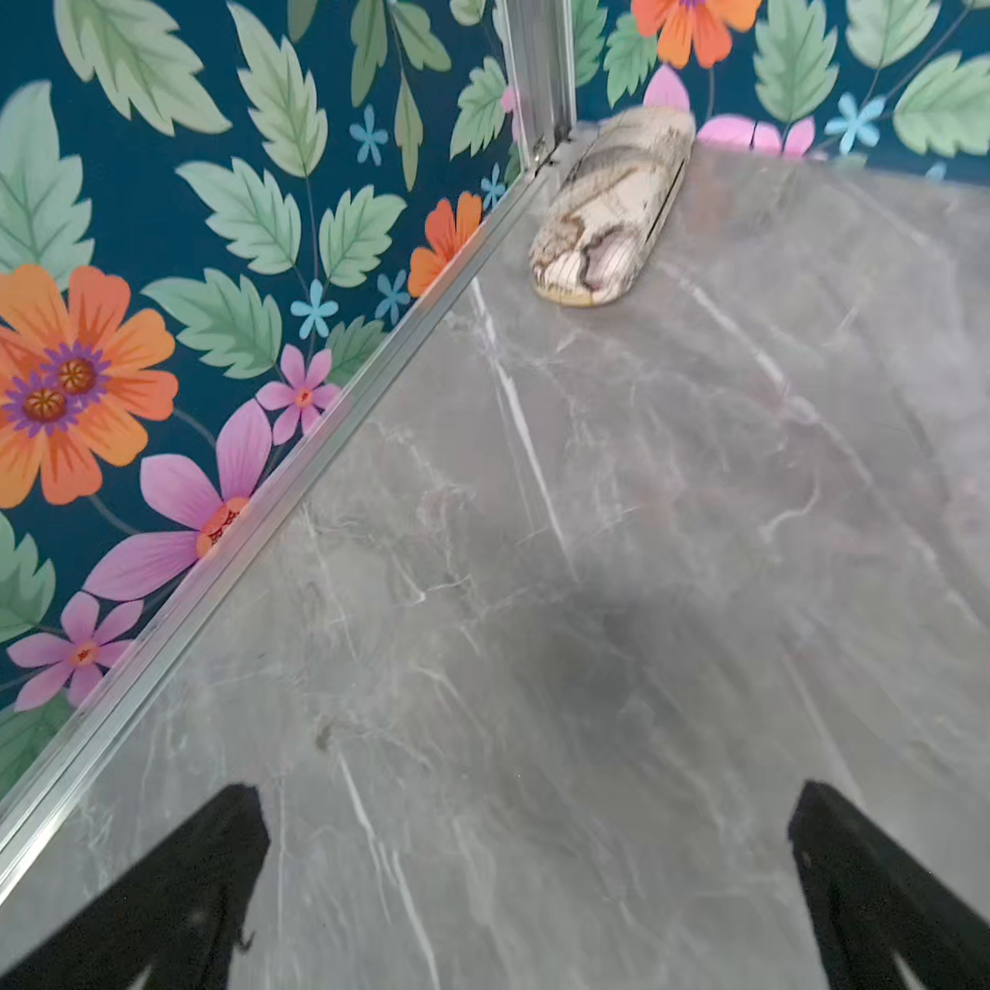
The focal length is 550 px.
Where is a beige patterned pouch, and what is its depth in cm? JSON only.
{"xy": [606, 215], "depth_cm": 32.7}
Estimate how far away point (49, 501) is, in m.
0.242
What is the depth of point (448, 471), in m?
0.282
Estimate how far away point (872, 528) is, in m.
0.234
